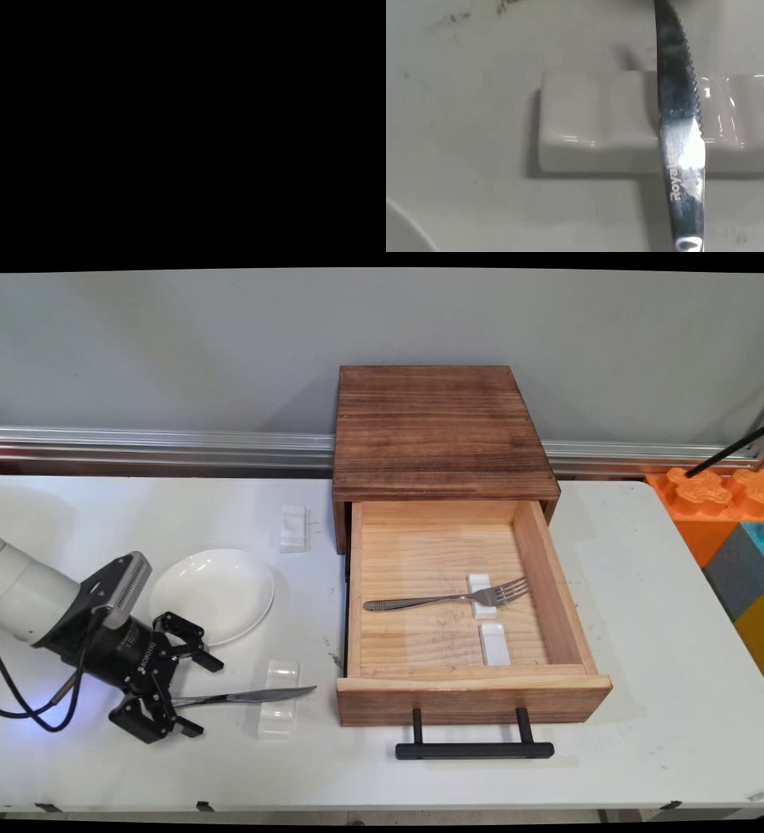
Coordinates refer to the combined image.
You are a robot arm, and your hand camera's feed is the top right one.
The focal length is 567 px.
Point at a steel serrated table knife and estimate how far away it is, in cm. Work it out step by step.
Location: (680, 180)
Edge pixels: (665, 188), (704, 183)
Apparent span = √((704 - 665)² + (188 - 183)²) = 39 px
Real span ≈ 1.5 cm
Depth = focal length × real span / apparent span = 567 × 1.5 / 39 = 21.8 cm
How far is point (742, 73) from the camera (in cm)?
24.4
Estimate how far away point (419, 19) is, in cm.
25.7
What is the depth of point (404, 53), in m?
0.250
